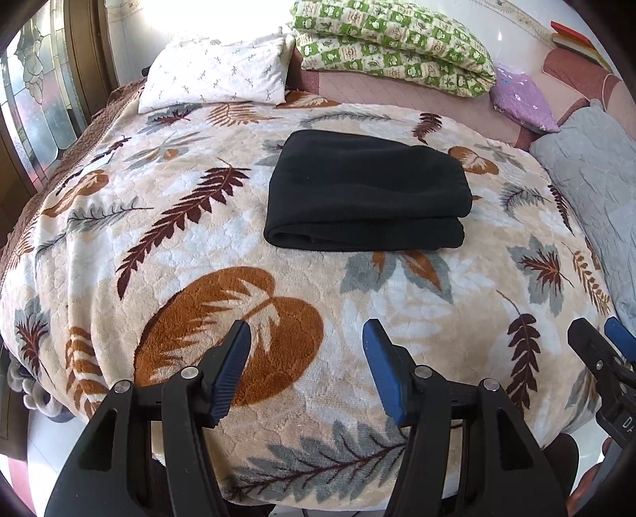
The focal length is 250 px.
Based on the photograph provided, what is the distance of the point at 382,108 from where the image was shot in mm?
514

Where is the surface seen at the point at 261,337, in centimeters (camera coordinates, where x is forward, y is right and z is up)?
(17.0, -3.2, -5.6)

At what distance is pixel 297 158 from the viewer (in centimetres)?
24.0

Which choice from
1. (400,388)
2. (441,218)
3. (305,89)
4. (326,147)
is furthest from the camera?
(305,89)

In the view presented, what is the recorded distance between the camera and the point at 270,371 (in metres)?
0.156

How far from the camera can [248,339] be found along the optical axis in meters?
0.110

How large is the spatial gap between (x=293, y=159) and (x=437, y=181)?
5.90 inches

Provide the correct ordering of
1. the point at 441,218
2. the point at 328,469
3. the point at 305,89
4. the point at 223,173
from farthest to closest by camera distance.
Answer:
the point at 305,89 → the point at 223,173 → the point at 441,218 → the point at 328,469

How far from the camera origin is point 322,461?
0.405 feet

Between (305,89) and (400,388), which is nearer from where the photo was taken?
(400,388)

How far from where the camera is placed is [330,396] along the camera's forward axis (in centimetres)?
14.9

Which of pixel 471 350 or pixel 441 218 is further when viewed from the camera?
pixel 441 218

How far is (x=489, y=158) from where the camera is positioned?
40.8 centimetres

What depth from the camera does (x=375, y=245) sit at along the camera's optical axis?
0.222 metres

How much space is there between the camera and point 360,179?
0.221m

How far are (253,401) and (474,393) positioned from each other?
0.135 metres

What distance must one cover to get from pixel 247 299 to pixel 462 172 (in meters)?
0.247

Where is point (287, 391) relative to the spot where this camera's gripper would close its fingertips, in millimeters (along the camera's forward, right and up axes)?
(19, -12, -54)

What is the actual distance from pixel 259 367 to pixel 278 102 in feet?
1.777

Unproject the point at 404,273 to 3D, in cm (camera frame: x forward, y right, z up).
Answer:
(21.5, 9.2, -1.2)

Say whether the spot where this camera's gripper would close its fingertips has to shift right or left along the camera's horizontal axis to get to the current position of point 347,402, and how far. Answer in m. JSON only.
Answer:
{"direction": "right", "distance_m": 0.029}

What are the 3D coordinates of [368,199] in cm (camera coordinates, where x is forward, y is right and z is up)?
(20.6, 5.5, 5.4)

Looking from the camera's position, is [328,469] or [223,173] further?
[223,173]

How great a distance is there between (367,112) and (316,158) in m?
0.385

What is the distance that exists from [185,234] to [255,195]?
93 millimetres

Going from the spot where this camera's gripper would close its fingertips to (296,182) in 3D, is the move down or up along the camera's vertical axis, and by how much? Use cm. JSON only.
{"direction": "up", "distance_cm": 10.9}

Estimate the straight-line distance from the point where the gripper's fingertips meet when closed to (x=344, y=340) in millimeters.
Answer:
57
